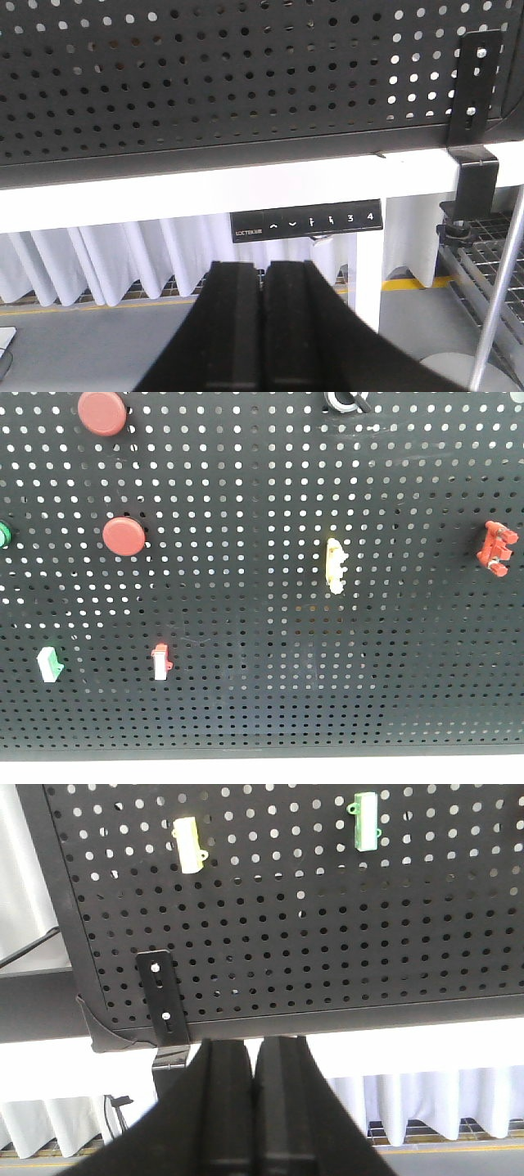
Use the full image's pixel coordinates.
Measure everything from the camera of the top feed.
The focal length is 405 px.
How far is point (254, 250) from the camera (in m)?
1.319
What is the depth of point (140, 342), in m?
1.245
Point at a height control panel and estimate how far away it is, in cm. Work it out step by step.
Position in the image: (307, 221)
Opposite edges: (231, 228), (380, 214)
Span in the image = sqrt((380 - 231)^2 + (228 - 214)^2) = 150 px
True span: about 12.8 cm
Distance from the camera = focal length * true span / span in the image = 405 * 12.8 / 150 = 34.6 cm
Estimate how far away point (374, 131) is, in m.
0.342
